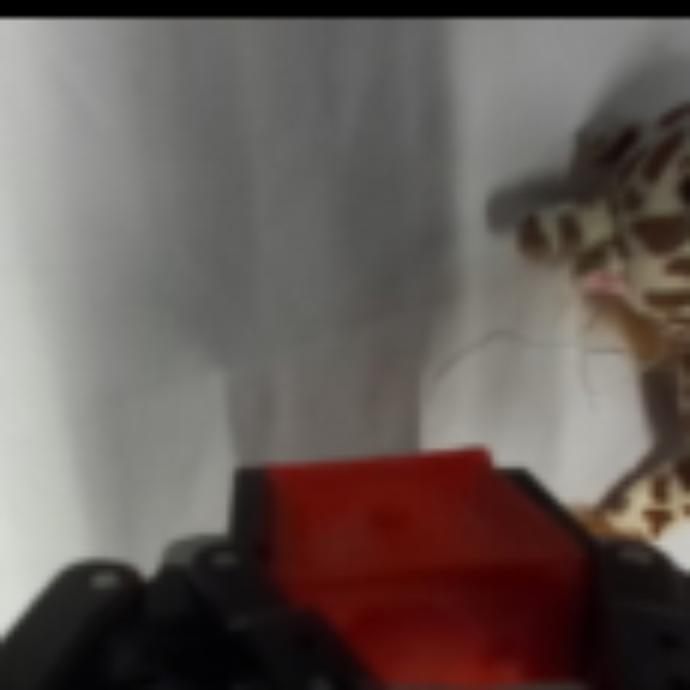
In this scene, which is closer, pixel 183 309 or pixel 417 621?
pixel 417 621

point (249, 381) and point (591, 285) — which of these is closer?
point (591, 285)

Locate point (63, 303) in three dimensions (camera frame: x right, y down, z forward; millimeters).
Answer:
(-84, -13, 209)

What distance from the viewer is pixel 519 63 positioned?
8.30 inches

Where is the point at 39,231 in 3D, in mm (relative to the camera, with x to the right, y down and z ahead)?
(-88, -33, 203)

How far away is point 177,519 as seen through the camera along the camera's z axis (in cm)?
23.2

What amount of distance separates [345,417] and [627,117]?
11.7 centimetres

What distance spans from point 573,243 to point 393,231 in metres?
0.050

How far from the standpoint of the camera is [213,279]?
21.4cm

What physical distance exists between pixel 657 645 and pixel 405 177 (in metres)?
0.152

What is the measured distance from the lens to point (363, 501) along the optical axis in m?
0.133

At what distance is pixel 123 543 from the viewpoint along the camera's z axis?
0.231 m

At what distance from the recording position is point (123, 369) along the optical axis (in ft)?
0.711

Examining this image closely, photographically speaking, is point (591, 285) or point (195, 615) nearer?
point (195, 615)

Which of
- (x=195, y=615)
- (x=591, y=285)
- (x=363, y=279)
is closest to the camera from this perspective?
(x=195, y=615)

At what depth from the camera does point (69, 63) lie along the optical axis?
19.4 centimetres

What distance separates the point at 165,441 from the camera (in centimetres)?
22.4

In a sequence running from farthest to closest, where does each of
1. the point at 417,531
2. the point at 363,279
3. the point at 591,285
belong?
1. the point at 363,279
2. the point at 591,285
3. the point at 417,531

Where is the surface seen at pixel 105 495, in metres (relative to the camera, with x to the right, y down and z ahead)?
(-0.078, 0.049, 0.226)

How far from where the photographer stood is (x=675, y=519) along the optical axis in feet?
0.808

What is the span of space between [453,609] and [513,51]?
0.514 ft

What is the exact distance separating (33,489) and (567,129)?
194mm

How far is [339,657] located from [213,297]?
14.7 cm
